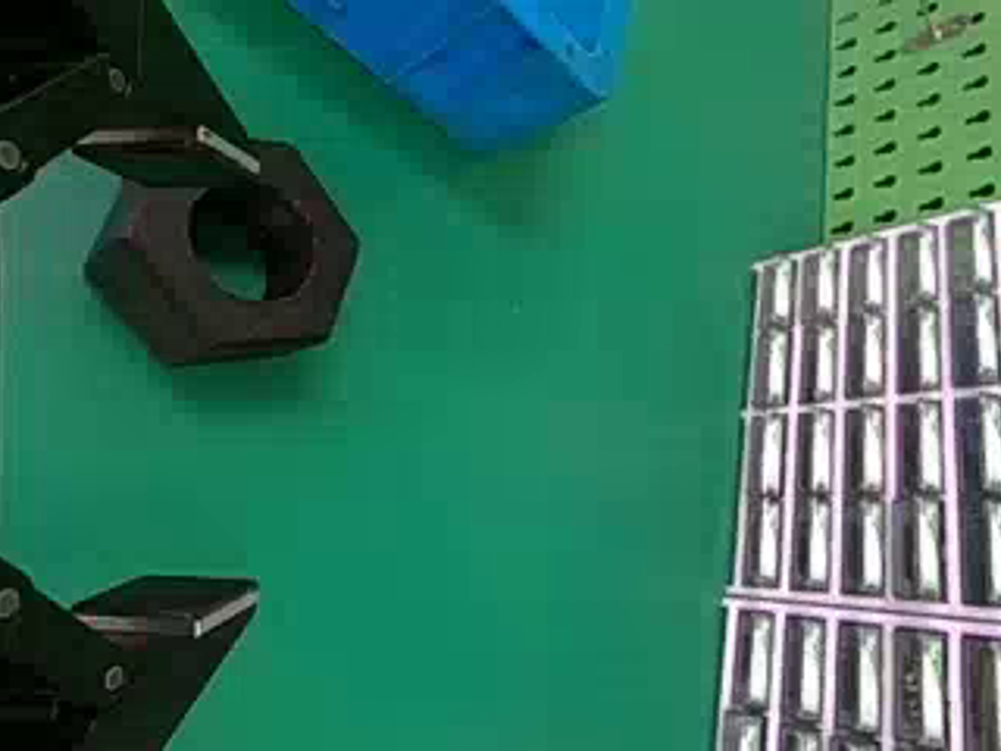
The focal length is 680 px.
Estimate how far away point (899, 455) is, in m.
0.53
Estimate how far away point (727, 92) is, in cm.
69.1
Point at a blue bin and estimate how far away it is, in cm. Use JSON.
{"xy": [502, 67], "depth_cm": 35.3}
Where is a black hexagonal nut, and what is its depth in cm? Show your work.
Pixel: (198, 323)
Edges: (108, 299), (346, 223)
Span in pixels = sqrt((346 - 108)^2 + (299 - 223)^2) = 250 px
True span: about 9.6 cm
Depth = focal length * true span / span in pixels = 680 * 9.6 / 250 = 26.1 cm
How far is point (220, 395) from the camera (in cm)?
29.8
